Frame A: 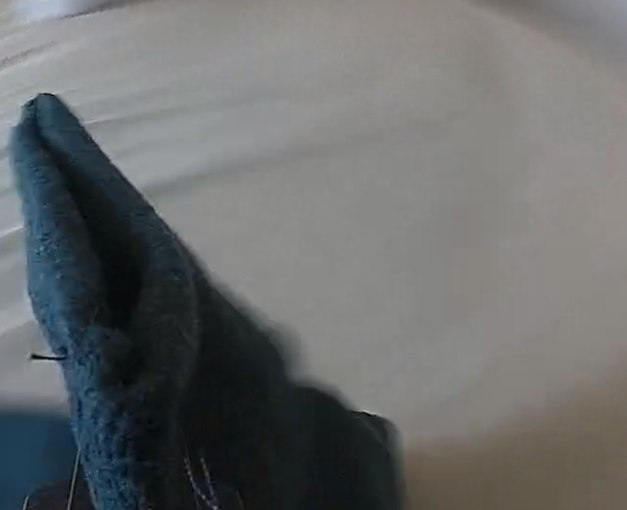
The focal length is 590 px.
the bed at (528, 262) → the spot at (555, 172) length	12.7cm
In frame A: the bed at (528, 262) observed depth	39.2cm
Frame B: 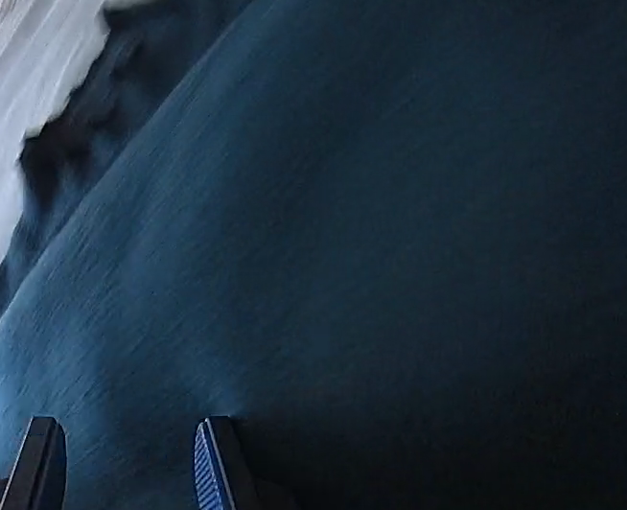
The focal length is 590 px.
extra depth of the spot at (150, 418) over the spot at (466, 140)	4.0cm
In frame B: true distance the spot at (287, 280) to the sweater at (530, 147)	6.3cm
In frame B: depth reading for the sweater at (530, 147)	10.5cm
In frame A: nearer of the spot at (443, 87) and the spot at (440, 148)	The spot at (440, 148)
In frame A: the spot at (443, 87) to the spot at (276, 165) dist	22.6cm
